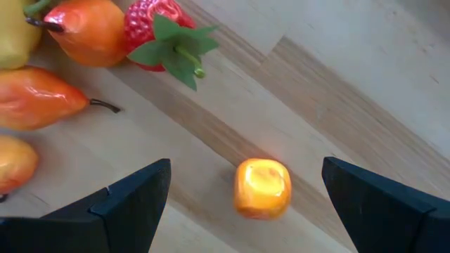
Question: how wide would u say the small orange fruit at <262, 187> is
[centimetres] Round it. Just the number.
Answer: 3

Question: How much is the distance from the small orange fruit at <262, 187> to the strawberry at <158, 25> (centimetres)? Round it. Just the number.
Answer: 8

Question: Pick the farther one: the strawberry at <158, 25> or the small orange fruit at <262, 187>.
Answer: small orange fruit

